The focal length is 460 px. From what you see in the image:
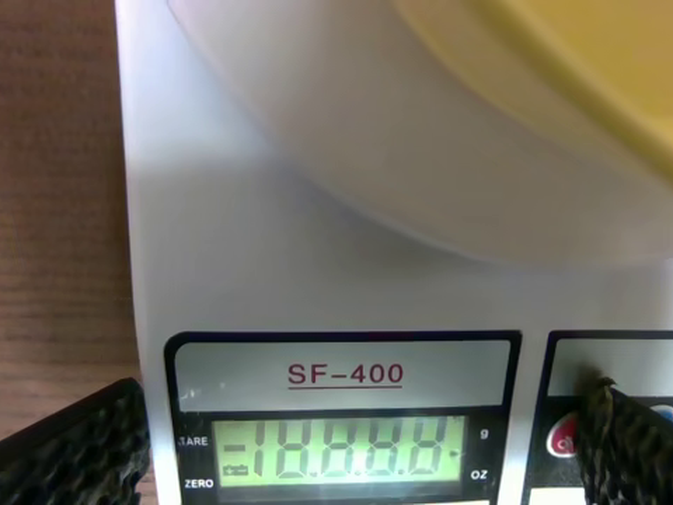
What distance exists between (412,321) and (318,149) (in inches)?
1.44

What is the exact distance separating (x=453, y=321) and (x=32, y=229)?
0.093 meters

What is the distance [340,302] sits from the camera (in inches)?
3.32

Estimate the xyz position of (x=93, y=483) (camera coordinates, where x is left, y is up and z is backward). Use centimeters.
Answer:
(4.3, -4.1, -8.4)

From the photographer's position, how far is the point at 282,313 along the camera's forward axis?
3.35 inches

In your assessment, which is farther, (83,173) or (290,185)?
(83,173)

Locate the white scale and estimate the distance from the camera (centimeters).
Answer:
[340, 281], 8.3 centimeters

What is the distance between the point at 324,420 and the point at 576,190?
64 mm

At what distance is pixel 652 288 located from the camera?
0.083 m

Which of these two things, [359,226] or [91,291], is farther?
[91,291]

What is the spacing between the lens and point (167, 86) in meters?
0.078

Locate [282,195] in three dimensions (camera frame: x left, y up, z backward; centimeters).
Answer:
(0.9, 1.0, -8.0)

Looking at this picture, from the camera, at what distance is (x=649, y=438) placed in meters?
0.073

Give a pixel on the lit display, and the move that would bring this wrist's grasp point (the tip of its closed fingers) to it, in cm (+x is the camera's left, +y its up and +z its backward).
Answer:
(356,449), offset (0.2, -0.7, 0.1)

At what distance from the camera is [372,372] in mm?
88

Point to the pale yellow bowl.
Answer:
[649,114]

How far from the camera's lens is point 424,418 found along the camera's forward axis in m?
0.092

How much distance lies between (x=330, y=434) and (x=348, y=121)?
6.1cm

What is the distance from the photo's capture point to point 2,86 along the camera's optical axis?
100 mm
